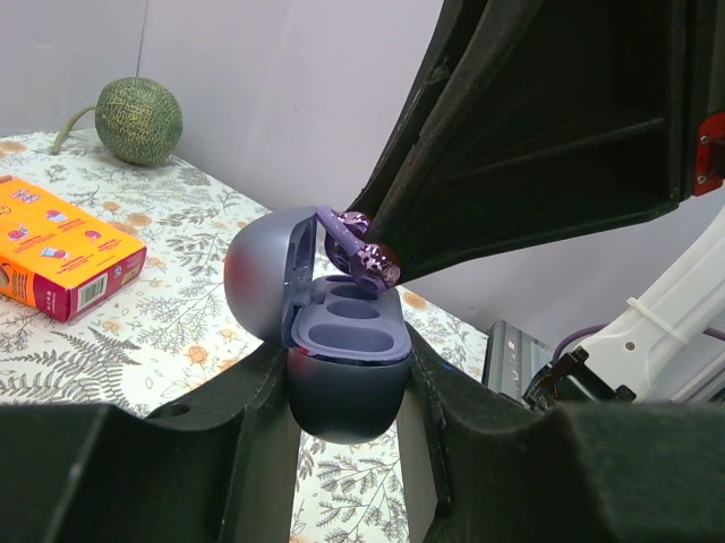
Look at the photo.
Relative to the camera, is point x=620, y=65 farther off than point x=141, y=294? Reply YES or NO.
NO

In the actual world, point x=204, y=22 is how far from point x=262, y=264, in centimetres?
75.5 cm

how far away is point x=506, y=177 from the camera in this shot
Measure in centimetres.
11.1 cm

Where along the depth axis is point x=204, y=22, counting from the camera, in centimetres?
69.1 cm

